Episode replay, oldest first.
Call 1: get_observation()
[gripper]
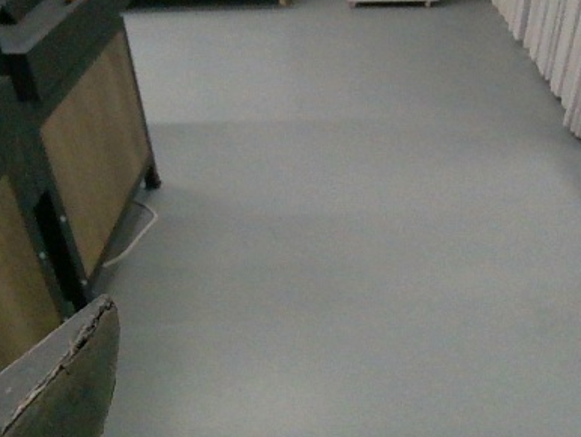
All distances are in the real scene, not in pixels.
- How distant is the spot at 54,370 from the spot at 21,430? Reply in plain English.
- Straight-line distance, the spot at 21,430 to the spot at 54,370: 1 centimeter.
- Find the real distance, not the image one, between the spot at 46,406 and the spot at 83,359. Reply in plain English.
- The spot at 83,359 lies at a distance from the spot at 46,406 of about 1 centimeter.
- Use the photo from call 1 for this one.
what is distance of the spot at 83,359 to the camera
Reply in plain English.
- Seen from the camera, the spot at 83,359 lies at a depth of 9 centimeters.
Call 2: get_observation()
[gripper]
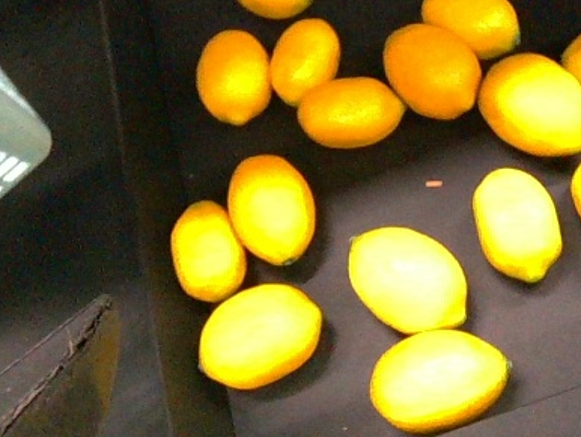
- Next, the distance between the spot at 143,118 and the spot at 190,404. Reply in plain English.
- A string stretched from the spot at 143,118 to the spot at 190,404 would measure 26 centimeters.
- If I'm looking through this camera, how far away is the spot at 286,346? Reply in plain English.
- The spot at 286,346 lies at roughly 41 centimeters from the camera.
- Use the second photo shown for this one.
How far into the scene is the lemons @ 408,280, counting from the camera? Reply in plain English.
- The lemons @ 408,280 appear at a camera distance of 39 centimeters.
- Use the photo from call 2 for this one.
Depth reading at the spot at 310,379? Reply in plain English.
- The camera sees the spot at 310,379 at a depth of 43 centimeters.
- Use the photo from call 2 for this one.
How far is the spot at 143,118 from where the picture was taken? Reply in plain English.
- The range from the camera to the spot at 143,118 is 54 centimeters.
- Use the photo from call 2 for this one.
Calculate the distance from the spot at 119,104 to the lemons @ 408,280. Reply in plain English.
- Straight-line distance, the spot at 119,104 to the lemons @ 408,280: 29 centimeters.
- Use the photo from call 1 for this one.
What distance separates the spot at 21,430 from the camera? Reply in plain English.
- The distance between the lens and the spot at 21,430 is 7 centimeters.
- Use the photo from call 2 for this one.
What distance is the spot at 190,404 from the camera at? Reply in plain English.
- Along the camera's viewing axis, the spot at 190,404 is 41 centimeters out.
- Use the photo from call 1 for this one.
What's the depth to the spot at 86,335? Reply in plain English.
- Looking through the camera, the spot at 86,335 is about 9 centimeters away.
